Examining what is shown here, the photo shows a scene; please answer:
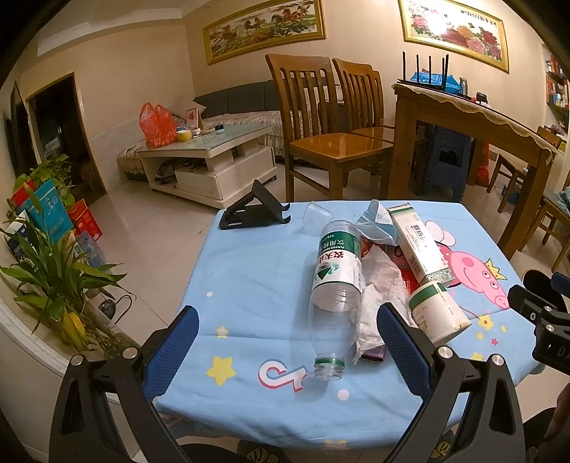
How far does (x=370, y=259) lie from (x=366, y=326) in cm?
11.3

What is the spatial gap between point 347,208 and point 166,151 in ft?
4.71

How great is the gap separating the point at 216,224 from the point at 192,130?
1.47 meters

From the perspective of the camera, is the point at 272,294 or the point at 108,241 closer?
the point at 272,294

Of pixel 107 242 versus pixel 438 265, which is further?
pixel 107 242

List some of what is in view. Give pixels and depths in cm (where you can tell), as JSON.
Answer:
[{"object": "uncapped clear water bottle", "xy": [334, 285]}, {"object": "black phone stand", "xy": [253, 209], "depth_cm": 45.2}, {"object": "long white-and-green box", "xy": [416, 241], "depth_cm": 27.7}, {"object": "blue face mask", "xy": [377, 224], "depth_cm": 31.1}, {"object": "dining table", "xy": [463, 116]}, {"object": "clear plastic cup", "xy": [317, 214]}]

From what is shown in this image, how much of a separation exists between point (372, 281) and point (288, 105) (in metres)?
1.00

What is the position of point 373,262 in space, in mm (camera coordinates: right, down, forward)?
(127, 24, 299)

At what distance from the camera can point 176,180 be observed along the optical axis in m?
1.53

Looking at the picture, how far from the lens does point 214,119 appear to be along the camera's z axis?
231.6 centimetres

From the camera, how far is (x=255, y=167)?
4.741ft

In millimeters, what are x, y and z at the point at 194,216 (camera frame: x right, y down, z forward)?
(-616, -194, 1366)

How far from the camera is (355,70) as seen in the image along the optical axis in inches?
41.10

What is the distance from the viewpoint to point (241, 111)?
2367 millimetres

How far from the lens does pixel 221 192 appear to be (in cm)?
126.8

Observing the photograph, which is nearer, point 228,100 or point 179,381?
point 179,381

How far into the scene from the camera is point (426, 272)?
9.64 inches

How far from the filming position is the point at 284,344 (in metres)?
0.24
